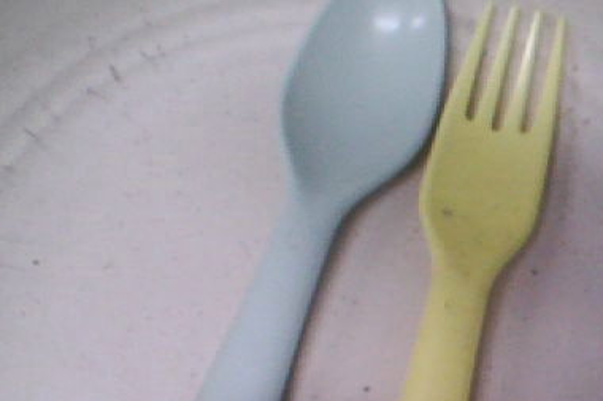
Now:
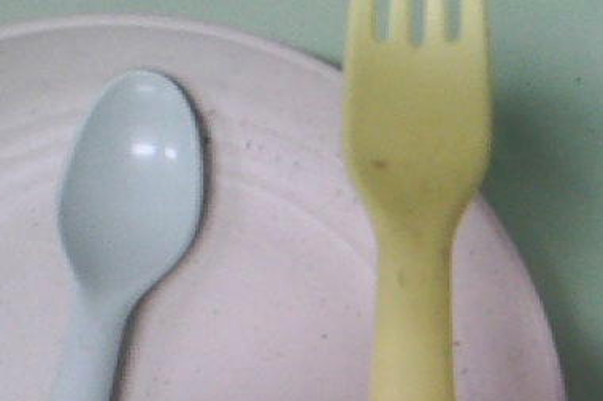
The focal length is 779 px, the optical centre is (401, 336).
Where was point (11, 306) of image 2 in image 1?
[214, 196]
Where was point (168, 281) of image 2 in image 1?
[381, 195]
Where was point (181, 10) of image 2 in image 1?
out of view
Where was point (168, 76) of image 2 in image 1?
out of view
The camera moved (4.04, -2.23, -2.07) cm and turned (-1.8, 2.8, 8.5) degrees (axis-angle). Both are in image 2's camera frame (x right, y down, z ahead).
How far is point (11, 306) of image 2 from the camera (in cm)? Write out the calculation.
In image 1: (214, 196)
Lens distortion: small
Without the rotation = (214, 196) rotated by (1.8, -2.8, -8.5) degrees = (151, 201)
Disparity in x = 151 - 11 = 140 px
Pixels from centre = 151 - 401 = -250 px
Depth = (focal length * move right - pixels from centre * move ahead) / disparity = (779 * 4.04 - (-250) * (-2.07)) / 140 = (3147.16 - 517.5) / 140 = 2629.66 / 140 = 18.8 cm
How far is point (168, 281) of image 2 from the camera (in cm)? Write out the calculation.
In image 1: (381, 195)
Lens distortion: small
Without the rotation = (381, 195) rotated by (1.8, -2.8, -8.5) degrees = (320, 177)
Disparity in x = 320 - 168 = 152 px
Pixels from centre = 320 - 401 = -81 px
Depth = (focal length * move right - pixels from centre * move ahead) / disparity = (779 * 4.04 - (-81) * (-2.07)) / 152 = (3147.16 - 167.67) / 152 = 2979.49 / 152 = 19.6 cm
